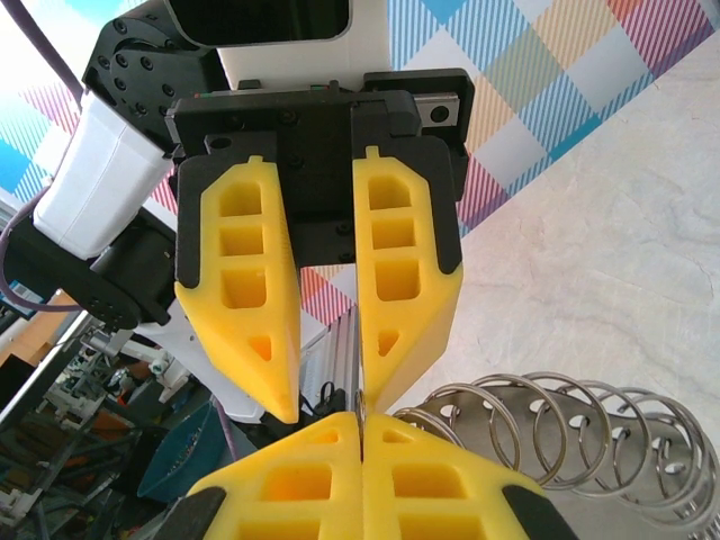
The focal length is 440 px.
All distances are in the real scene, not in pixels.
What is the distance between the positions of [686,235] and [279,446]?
0.467m

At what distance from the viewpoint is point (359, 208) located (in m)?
0.113

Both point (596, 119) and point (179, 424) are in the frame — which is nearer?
point (596, 119)

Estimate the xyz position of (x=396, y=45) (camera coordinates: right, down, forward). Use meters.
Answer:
(0.061, -0.328, 0.637)

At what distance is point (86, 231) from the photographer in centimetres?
33.5

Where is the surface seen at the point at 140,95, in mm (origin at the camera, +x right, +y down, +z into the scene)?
(-109, -90, 223)

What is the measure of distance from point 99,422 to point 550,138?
12.230ft

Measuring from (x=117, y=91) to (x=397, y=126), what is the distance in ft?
0.577

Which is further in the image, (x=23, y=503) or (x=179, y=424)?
(x=23, y=503)

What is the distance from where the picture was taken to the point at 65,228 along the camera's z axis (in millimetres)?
334

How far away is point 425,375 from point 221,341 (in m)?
0.499

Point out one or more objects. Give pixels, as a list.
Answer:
- keyring [564, 433]

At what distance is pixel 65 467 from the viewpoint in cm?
295.6

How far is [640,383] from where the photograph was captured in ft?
1.162

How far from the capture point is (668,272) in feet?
1.304

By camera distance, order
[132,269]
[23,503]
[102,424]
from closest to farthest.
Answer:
1. [132,269]
2. [23,503]
3. [102,424]

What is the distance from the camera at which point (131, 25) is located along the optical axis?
20.4 centimetres

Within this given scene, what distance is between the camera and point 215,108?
5.00 inches
